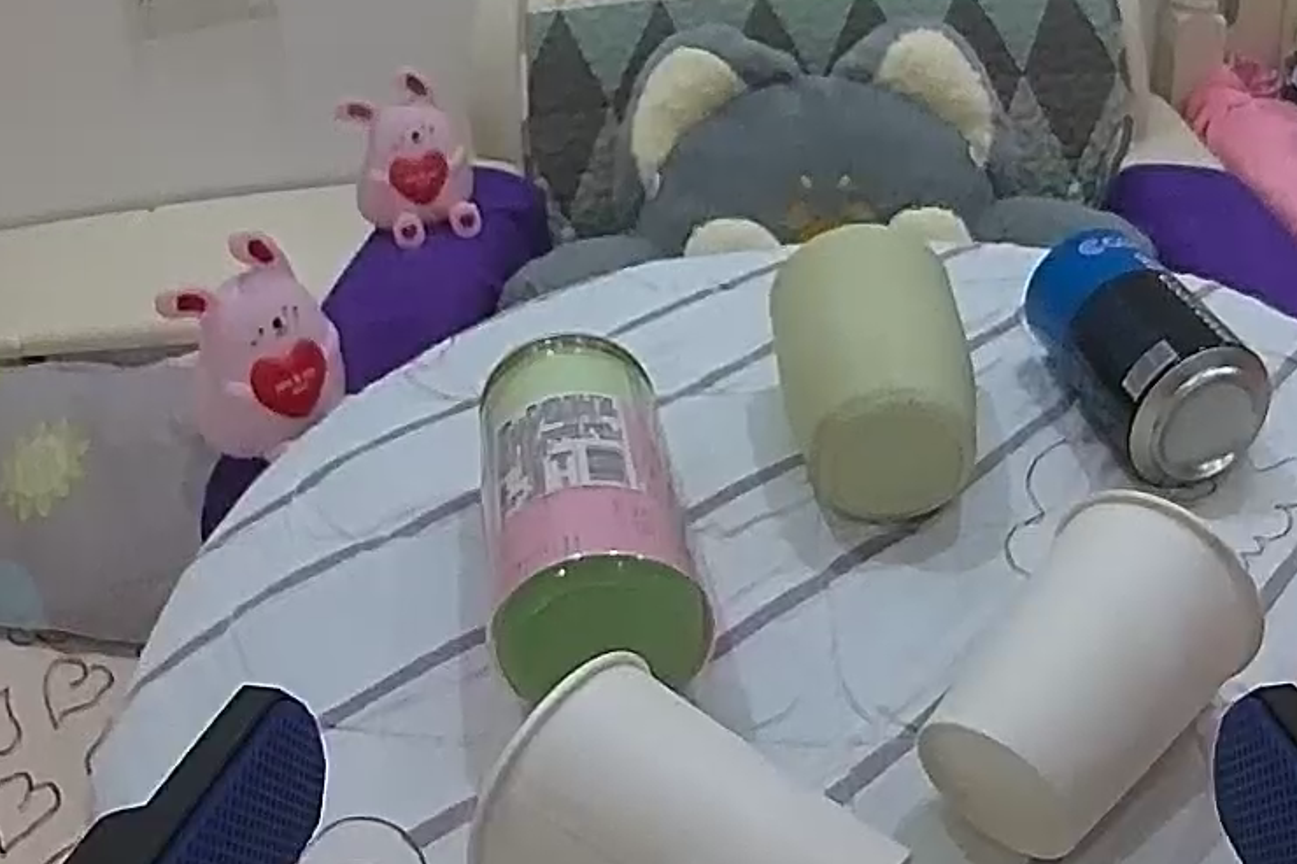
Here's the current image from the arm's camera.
(1) If the image were mirrored left-to-right, which side would the pale green cup at (x=873, y=379) be on relative to the blue can at (x=1143, y=351), right or left?
Solution: right
(2) If columns are counted from the image's left edge, is the blue can at (x=1143, y=351)'s column number minus the white paper cup at (x=689, y=859)'s negative or positive?
Solution: positive
(3) In a depth map from this camera where larger values mean farther, would the pale green cup at (x=873, y=379) have a larger value than the grey plush cat?
Solution: no
(4) Rebuilding this photo as paper cutout layers, should the grey plush cat be placed behind the pale green cup at (x=873, y=379)?
Solution: yes
(5) Would a depth camera at this viewpoint give the white paper cup at (x=689, y=859) a greater depth reading than the blue can at (x=1143, y=351)?
Solution: no
(6) If you pan a magnifier upward starting at the photo's bottom edge, which of the blue can at (x=1143, y=351) or the white paper cup at (x=689, y=859) does it pass over first?
Solution: the white paper cup
